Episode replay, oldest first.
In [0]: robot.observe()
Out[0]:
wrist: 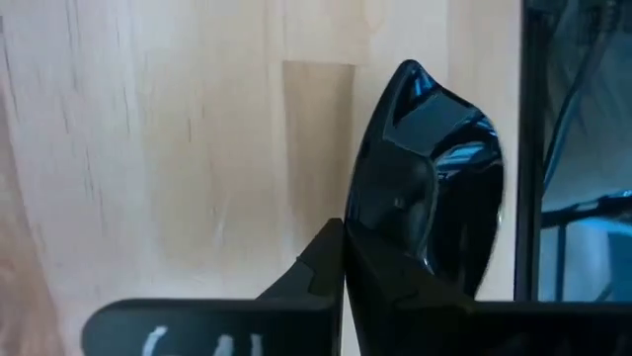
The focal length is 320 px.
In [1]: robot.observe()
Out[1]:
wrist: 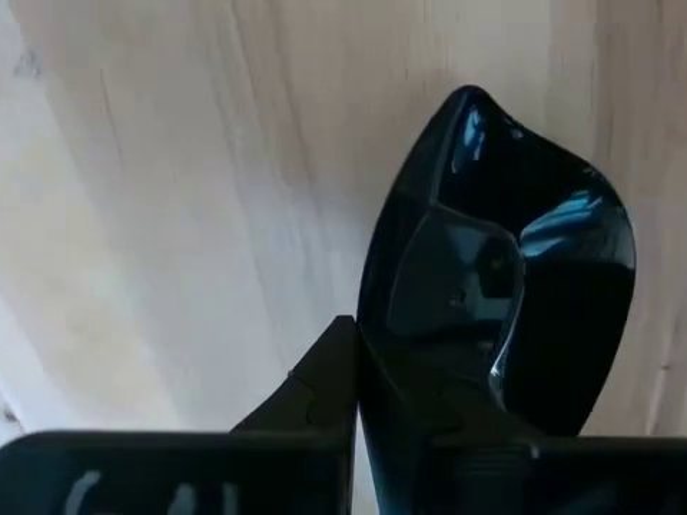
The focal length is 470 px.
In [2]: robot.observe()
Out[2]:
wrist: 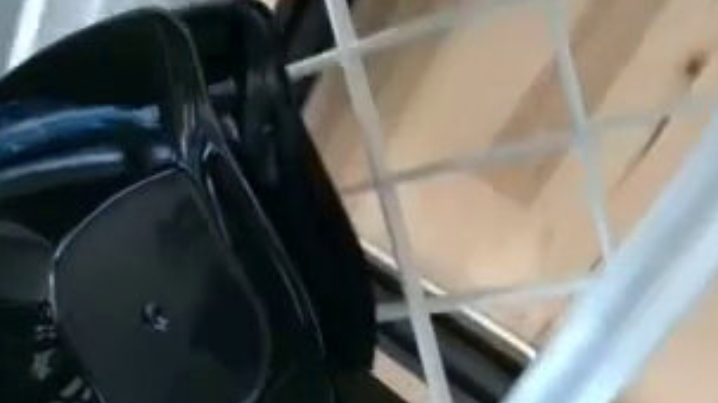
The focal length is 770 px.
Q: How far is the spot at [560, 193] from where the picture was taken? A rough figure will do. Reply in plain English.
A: That's 28 cm.
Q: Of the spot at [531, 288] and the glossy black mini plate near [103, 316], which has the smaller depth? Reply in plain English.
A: Looks like the glossy black mini plate near [103, 316].
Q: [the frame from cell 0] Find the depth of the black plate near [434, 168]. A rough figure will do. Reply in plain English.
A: About 12 cm.
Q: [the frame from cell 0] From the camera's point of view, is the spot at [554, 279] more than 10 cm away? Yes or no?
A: yes
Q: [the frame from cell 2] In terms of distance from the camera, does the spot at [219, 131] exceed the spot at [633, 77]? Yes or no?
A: no
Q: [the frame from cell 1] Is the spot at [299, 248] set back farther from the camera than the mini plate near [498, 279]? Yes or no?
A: yes
